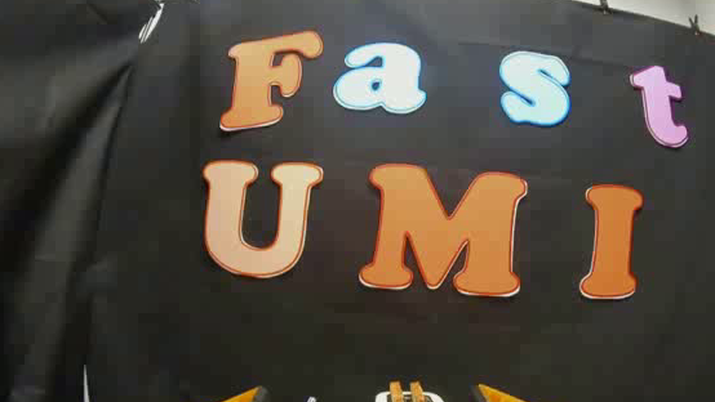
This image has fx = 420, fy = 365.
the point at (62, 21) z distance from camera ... 82 centimeters
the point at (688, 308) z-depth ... 79 centimeters
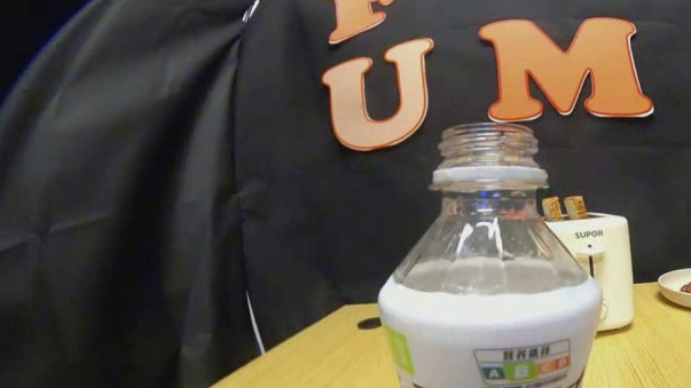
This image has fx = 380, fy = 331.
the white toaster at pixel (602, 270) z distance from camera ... 33 centimeters
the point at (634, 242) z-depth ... 56 centimeters
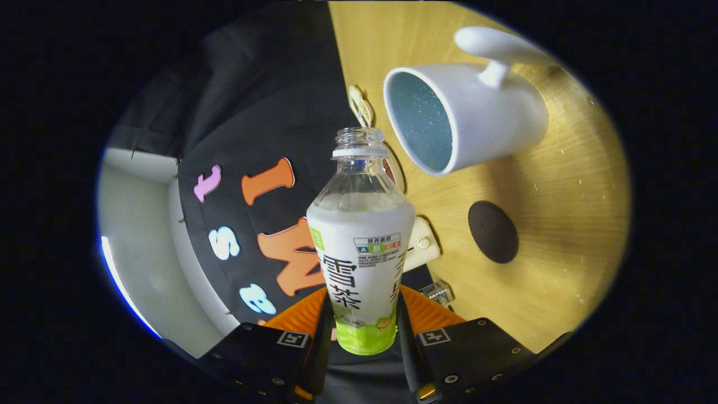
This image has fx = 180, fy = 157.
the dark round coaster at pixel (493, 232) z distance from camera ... 18 centimeters
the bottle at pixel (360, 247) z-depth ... 8 centimeters
